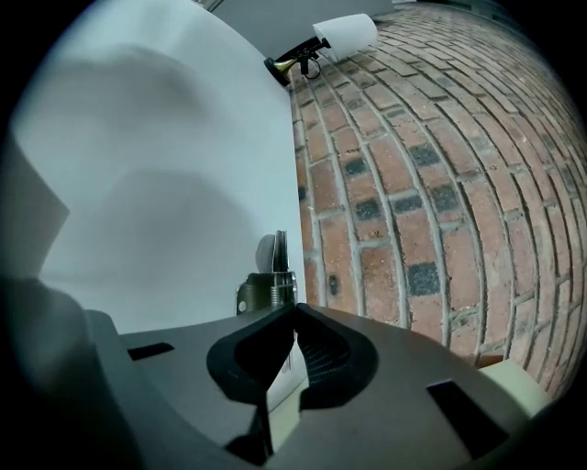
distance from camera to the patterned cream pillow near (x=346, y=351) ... Not in the image
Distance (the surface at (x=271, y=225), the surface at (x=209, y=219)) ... 8.5 cm
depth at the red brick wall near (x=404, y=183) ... 16.9 cm
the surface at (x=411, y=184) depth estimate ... 16.2 cm
